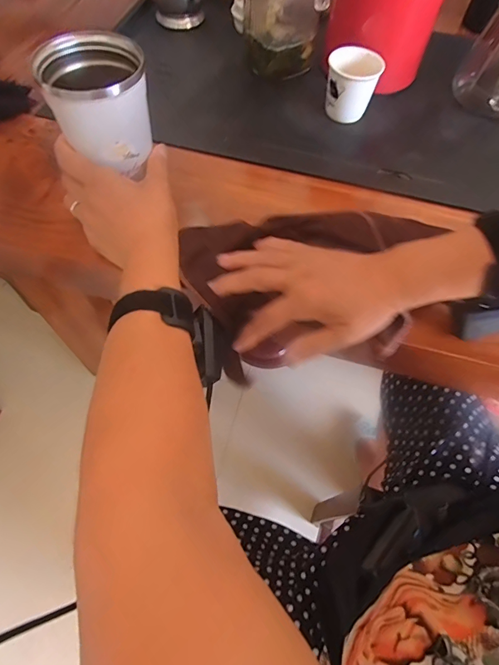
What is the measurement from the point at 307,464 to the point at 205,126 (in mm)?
759

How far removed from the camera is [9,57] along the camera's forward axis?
920 millimetres

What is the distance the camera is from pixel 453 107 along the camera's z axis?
488mm

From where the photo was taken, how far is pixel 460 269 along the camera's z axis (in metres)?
0.288

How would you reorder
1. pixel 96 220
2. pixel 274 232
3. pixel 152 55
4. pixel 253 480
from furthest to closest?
pixel 253 480
pixel 152 55
pixel 274 232
pixel 96 220

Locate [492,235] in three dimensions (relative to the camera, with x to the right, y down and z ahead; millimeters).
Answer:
(177, -71, 282)

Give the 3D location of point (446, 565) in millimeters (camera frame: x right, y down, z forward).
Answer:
(145, 172, 284)

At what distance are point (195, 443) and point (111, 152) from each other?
10.24 inches

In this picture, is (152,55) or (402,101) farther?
(152,55)

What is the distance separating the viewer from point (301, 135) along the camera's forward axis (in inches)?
18.79

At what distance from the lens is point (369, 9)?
17.67 inches

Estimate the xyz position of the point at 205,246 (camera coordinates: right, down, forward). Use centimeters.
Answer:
(-4.3, -8.4, 37.6)

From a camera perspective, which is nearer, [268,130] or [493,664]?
[493,664]

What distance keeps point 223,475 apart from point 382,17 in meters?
0.831

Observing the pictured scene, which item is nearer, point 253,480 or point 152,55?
point 152,55

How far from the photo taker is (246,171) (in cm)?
42.9

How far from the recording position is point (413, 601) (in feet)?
0.754

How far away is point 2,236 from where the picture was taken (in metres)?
0.377

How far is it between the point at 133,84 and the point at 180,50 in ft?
1.053

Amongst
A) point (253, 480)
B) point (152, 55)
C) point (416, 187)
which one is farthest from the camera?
point (253, 480)

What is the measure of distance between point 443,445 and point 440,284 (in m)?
0.288

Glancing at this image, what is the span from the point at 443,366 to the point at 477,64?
40.9 centimetres

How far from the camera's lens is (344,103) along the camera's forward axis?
1.519 ft
